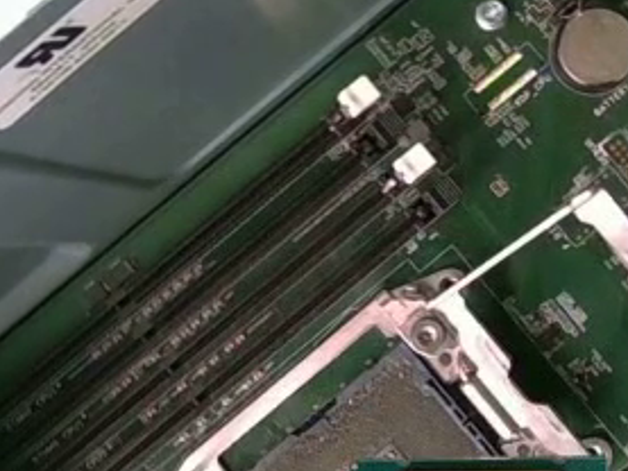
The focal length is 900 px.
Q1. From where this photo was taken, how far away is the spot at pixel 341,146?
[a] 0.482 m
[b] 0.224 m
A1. b

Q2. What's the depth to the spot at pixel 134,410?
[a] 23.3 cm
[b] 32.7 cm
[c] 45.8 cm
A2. a

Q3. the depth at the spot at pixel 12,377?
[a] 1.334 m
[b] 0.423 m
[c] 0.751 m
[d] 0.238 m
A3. d

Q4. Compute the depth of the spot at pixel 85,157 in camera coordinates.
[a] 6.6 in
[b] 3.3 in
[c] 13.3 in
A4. a

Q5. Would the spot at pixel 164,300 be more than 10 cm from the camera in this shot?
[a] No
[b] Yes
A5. b

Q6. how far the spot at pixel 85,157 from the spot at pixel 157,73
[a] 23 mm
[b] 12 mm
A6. a

